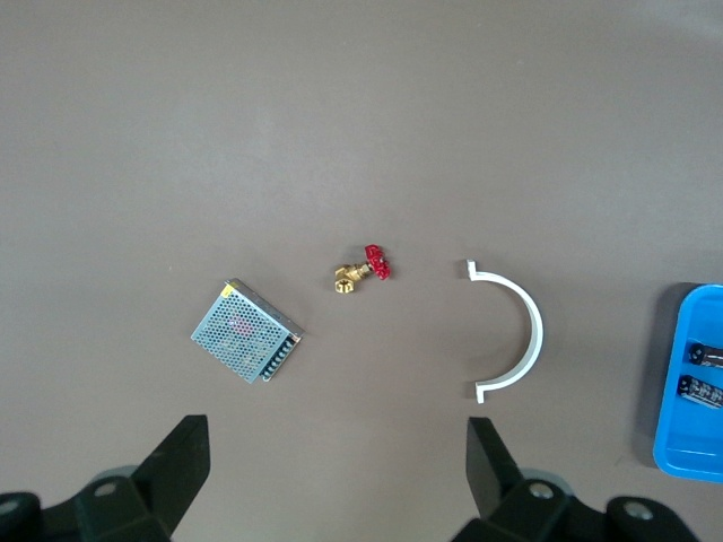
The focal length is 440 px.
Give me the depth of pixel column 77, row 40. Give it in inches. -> 24.2 inches
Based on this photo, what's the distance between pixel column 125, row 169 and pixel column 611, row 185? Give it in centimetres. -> 67.6 centimetres
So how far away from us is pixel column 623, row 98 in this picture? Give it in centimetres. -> 55.7 centimetres
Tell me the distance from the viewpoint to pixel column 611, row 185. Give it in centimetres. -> 57.3 centimetres
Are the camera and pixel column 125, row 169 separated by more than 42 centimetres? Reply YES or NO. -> YES
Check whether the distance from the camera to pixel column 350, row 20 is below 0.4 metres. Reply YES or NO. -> NO
